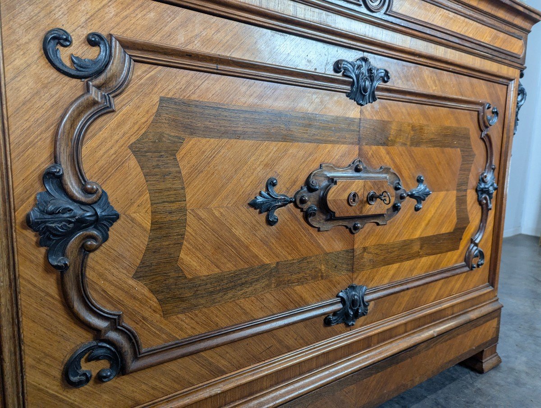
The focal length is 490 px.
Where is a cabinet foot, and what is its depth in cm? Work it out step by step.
Position in the image: (483, 360)
Edges: (463, 365), (498, 355)
Size in the image = sqrt((498 - 463)^2 + (365 - 355)^2) = 36 px
Actual size: about 9.3 cm
Distance from the camera = focal length * actual size / size in the image = 490 * 9.3 / 36 = 126.6 cm
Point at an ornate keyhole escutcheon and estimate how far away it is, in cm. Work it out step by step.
Position in the image: (334, 192)
Edges: (248, 202), (430, 191)
Size in the image = sqrt((430 - 248)^2 + (202 - 191)^2) = 182 px
Actual size: about 32.2 cm
Distance from the camera = focal length * actual size / size in the image = 490 * 32.2 / 182 = 86.7 cm
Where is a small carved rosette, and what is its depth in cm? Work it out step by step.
Position in the image: (349, 306)
Edges: (333, 325), (365, 286)
Size in the image = sqrt((365 - 333)^2 + (325 - 286)^2) = 50 px
Actual size: about 9.5 cm
Distance from the camera = focal length * actual size / size in the image = 490 * 9.5 / 50 = 93.1 cm
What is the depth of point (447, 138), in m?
1.048
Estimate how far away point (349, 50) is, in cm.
86.1
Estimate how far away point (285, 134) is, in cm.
80.6
